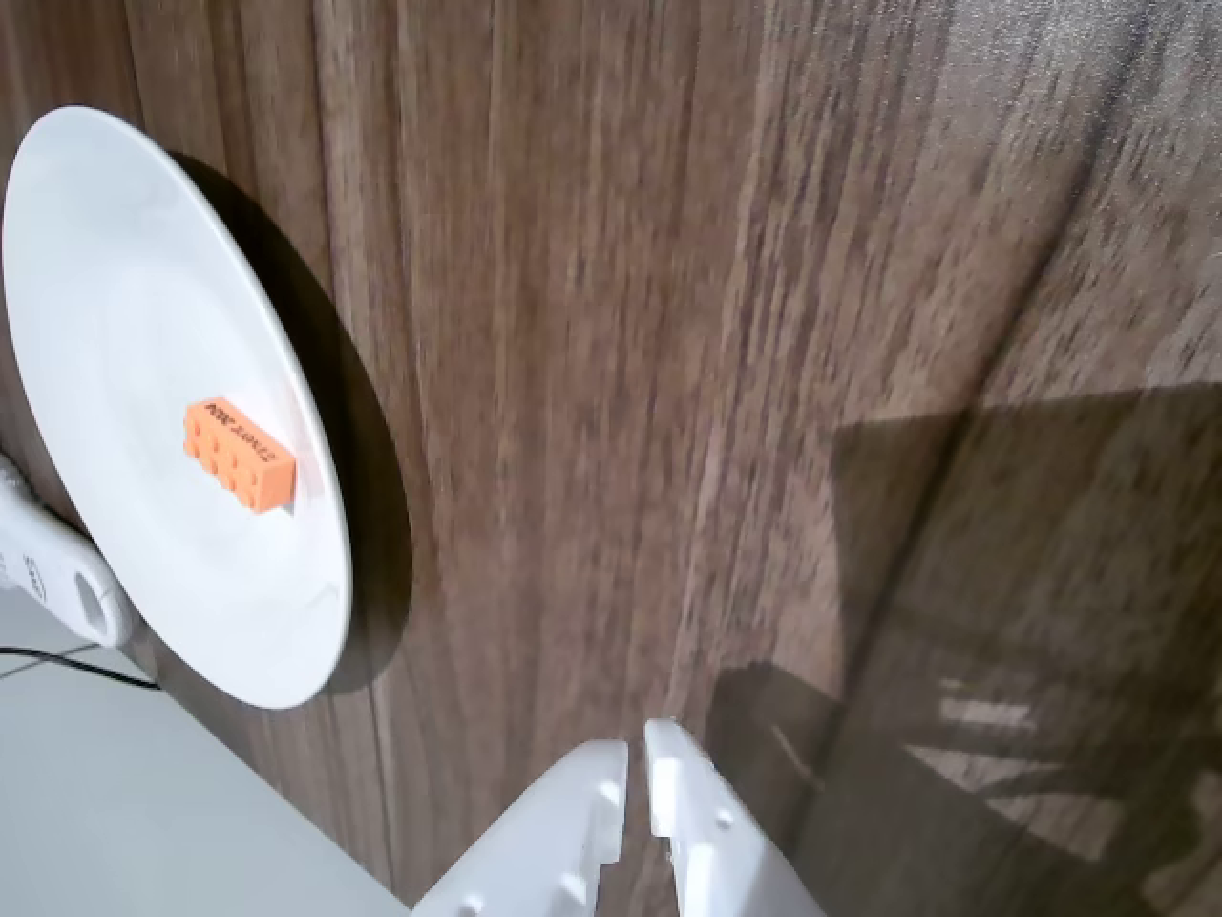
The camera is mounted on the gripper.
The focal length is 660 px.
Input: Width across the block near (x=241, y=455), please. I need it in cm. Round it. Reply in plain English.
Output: The real-world width of the block near (x=241, y=455) is close to 2 cm.
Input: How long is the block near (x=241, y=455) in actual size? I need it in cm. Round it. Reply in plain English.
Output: The actual length of the block near (x=241, y=455) is close to 4 cm.
